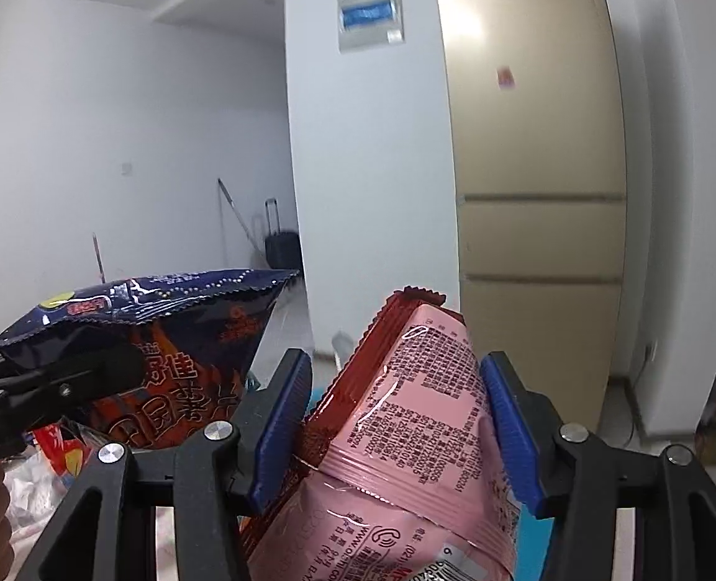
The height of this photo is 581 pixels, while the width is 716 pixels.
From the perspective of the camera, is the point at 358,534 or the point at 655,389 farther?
the point at 655,389

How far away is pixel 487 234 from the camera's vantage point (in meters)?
1.065

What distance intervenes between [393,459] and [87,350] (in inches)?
4.60

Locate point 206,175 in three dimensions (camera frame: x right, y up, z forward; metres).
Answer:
(-1.223, 0.885, 2.777)

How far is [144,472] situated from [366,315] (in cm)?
188.2

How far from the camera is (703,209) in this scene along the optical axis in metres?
0.785

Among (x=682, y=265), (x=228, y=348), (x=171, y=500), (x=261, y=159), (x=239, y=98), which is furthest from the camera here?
(x=261, y=159)

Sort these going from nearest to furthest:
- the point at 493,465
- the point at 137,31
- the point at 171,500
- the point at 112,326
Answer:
the point at 171,500
the point at 493,465
the point at 112,326
the point at 137,31

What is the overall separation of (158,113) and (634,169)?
289.8 cm

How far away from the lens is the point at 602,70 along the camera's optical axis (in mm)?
749

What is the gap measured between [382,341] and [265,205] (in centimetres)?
349.8

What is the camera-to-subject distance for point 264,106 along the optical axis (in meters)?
3.177

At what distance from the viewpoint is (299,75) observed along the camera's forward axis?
1.665 meters

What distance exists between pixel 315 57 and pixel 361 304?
1.265 m

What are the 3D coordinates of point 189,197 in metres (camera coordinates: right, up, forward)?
(-1.309, 0.685, 2.668)

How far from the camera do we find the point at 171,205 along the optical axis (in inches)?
99.87

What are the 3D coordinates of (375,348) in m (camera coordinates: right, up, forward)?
(0.005, -0.018, 0.114)

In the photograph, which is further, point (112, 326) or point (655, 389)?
point (655, 389)

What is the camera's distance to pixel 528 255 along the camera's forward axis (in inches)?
40.45

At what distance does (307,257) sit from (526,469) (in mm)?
1954

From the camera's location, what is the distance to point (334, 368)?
2046mm

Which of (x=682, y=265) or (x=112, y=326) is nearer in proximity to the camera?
(x=112, y=326)

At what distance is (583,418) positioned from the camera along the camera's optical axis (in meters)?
1.104
